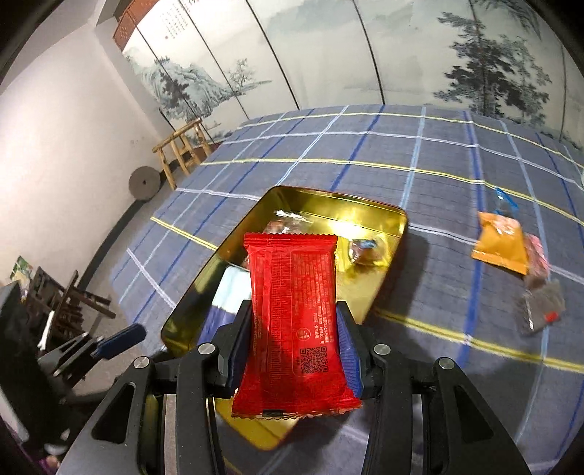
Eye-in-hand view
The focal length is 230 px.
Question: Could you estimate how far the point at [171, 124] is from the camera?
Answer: 1.765 meters

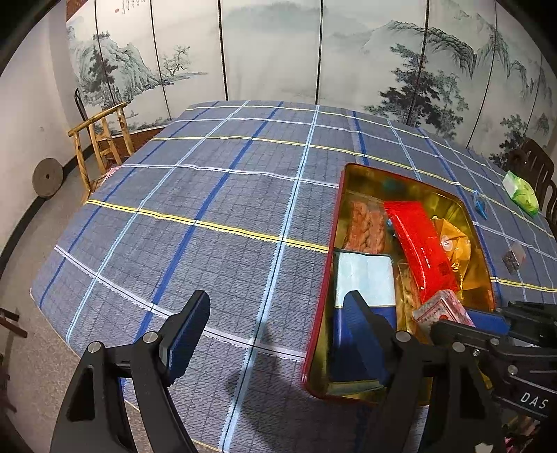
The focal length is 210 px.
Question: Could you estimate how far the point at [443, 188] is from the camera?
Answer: 0.295 meters

